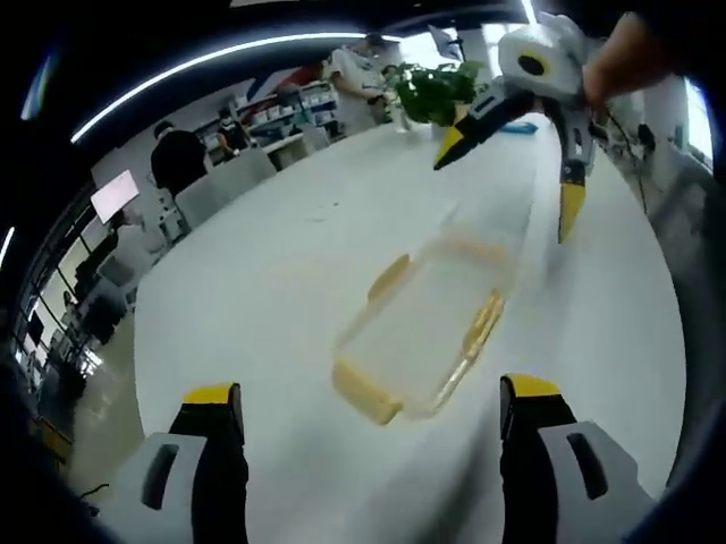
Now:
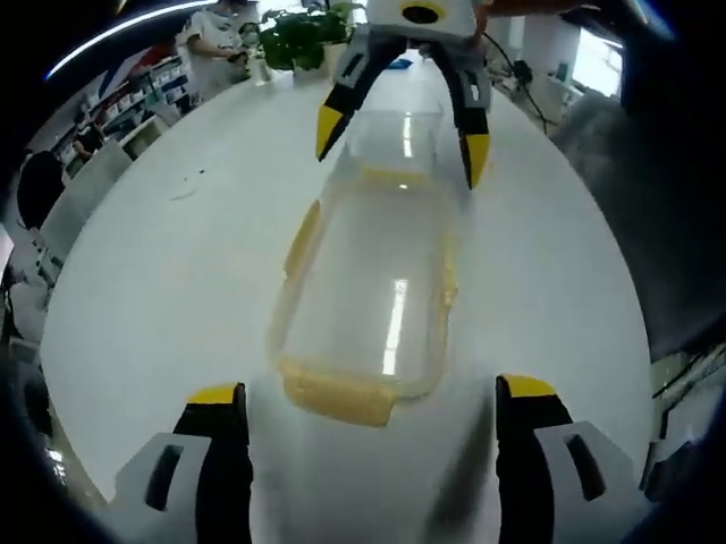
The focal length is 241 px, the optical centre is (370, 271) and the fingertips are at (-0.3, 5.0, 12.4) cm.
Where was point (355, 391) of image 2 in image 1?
[372, 389]
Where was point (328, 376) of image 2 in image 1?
[360, 373]
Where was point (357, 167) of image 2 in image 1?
[455, 234]
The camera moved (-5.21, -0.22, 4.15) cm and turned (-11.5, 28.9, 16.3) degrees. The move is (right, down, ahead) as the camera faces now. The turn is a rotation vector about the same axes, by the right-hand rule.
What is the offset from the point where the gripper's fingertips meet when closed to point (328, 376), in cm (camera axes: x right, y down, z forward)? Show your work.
Same point in image 1: (360, 373)
Lens distortion: too large to triangulate
Estimated depth ≈ 13.0 cm
Right of the camera ≈ -2.5 cm
Down from the camera ≈ 6.2 cm
Offset = (right, down, depth) − fingertips = (-2.5, 6.2, 13.0) − (-0.3, 5.0, 12.4) = (-2.2, 1.2, 0.6) cm
If I closed now, would that point be between the fingertips? maybe
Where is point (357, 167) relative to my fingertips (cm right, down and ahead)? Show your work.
Same point in image 1: (455, 234)
Lens distortion: too large to triangulate
Estimated depth ≈ 24.2 cm
Right of the camera ≈ -1.3 cm
Down from the camera ≈ -11.3 cm
Offset = (right, down, depth) − fingertips = (-1.3, -11.3, 24.2) − (-0.3, 5.0, 12.4) = (-1.0, -16.3, 11.8) cm
If I closed now, would that point be between the fingertips? no
